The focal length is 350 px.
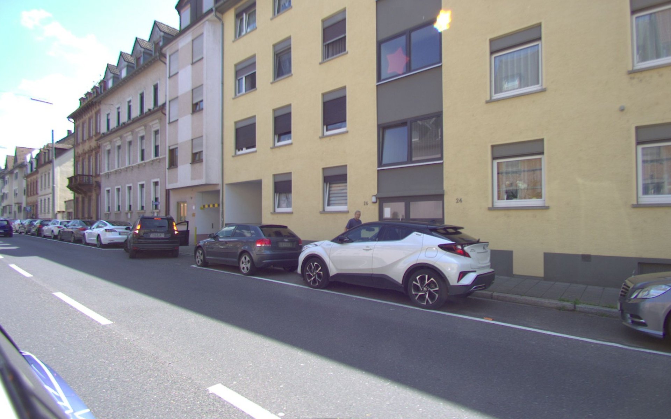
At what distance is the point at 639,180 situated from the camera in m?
7.20

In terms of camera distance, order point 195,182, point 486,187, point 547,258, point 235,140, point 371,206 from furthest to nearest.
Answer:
1. point 195,182
2. point 235,140
3. point 371,206
4. point 486,187
5. point 547,258

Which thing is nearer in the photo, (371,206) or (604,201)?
(604,201)

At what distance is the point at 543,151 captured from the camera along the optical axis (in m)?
8.49

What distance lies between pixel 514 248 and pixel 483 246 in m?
3.20

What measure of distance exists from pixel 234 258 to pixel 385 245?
4958 millimetres

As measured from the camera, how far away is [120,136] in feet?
90.0

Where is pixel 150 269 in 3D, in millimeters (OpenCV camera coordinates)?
(-5390, 1782, 10434)

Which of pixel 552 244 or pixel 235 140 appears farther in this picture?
pixel 235 140

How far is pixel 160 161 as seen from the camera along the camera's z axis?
73.7 ft

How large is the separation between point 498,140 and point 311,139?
676cm

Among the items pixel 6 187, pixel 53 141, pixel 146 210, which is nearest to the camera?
pixel 146 210

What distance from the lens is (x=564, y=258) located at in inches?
316

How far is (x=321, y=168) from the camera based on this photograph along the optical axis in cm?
1310

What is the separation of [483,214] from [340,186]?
5433 mm

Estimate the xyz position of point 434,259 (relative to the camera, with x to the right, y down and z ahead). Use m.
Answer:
(1.77, 0.85, 5.90)

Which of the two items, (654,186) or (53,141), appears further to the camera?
(53,141)

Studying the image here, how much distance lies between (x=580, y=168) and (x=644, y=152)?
3.73ft

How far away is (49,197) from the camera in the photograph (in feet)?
145

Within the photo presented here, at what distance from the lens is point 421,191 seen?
10316mm

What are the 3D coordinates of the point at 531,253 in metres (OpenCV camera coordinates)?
(4.88, 1.07, 8.46)

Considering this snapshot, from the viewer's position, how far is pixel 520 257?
8739 millimetres

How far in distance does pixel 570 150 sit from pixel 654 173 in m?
1.60
